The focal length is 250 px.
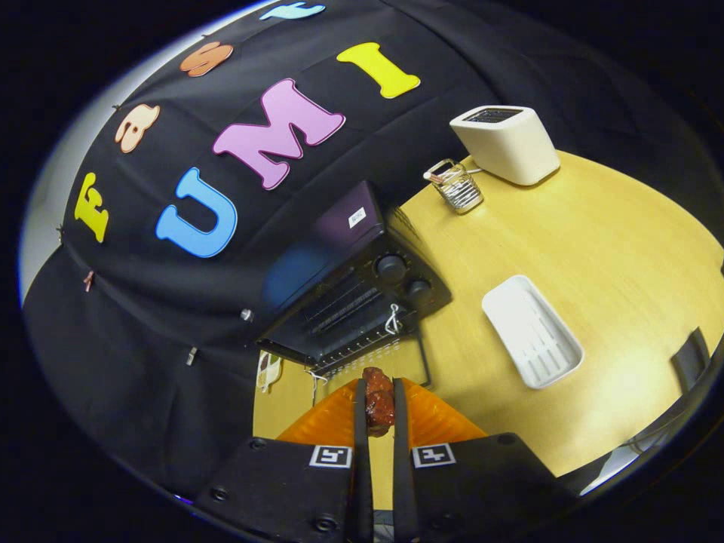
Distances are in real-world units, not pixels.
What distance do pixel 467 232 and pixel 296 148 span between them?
0.581 metres

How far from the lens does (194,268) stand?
0.789m

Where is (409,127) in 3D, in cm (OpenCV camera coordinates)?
(14.3, -53.4, 65.3)

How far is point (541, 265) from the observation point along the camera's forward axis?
292 millimetres

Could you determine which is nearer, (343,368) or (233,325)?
(343,368)

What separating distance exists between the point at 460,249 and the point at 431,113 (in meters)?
0.583

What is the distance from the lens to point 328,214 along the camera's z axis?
464 millimetres

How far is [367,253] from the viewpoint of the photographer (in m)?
0.289

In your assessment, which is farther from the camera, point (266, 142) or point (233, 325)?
point (233, 325)

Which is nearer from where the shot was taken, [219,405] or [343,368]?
[343,368]

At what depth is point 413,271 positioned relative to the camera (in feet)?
1.021

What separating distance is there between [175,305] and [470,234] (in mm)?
1076

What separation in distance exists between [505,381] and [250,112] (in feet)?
3.119

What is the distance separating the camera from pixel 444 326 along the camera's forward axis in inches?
14.17

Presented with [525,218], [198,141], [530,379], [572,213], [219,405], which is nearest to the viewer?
[530,379]

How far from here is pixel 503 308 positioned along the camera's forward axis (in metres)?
0.268

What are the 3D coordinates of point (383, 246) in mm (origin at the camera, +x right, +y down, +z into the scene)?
(25, -34, 283)

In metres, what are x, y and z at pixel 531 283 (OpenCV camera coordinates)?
(0.203, 0.015, 0.247)

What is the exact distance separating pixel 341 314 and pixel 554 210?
0.469 meters

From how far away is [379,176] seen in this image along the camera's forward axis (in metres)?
0.741

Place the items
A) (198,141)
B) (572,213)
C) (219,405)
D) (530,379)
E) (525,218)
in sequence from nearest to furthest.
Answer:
(530,379), (572,213), (525,218), (198,141), (219,405)

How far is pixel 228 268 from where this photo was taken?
830 millimetres

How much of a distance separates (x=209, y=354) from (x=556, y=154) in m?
1.337
